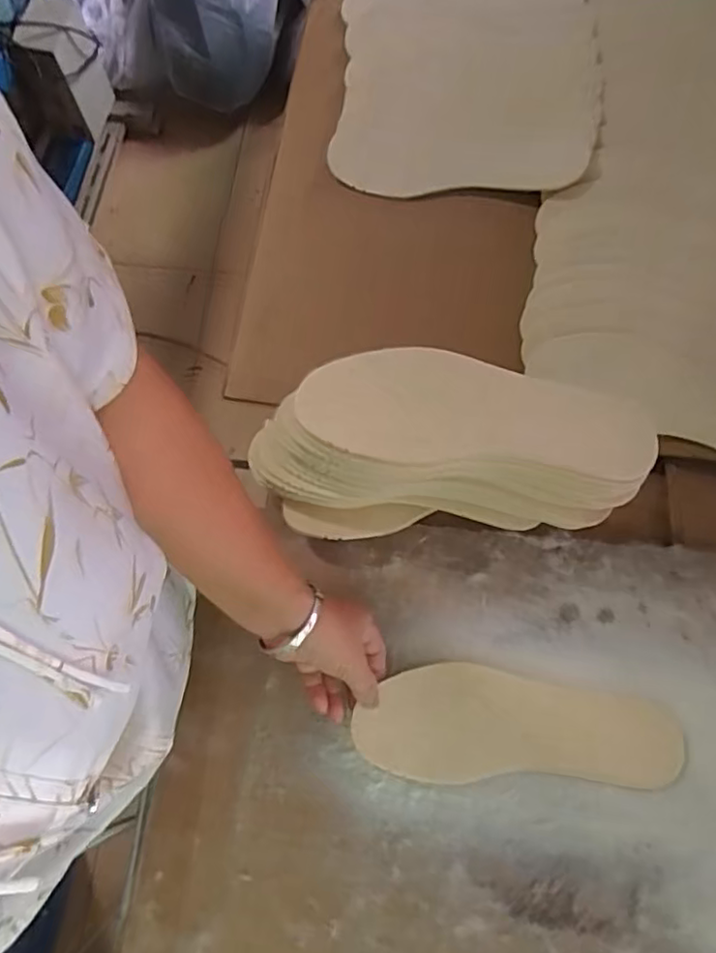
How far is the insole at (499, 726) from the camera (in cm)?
51.6
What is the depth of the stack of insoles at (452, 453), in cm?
53.0
